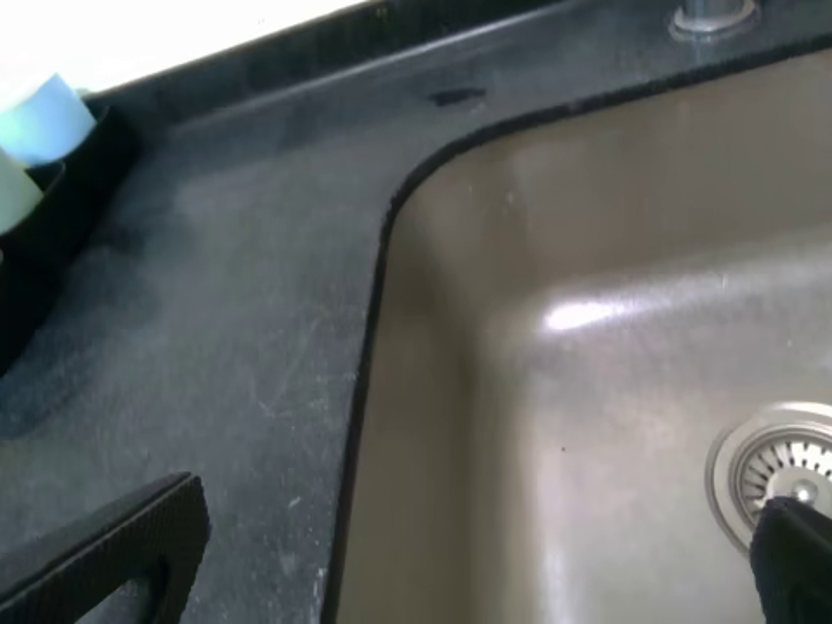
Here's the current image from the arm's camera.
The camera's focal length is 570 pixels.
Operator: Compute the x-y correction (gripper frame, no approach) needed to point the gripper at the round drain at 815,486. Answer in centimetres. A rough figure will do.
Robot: The gripper should go 22 cm to the right and 20 cm down.
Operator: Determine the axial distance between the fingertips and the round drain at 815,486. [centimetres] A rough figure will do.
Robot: Around 21 cm forward.
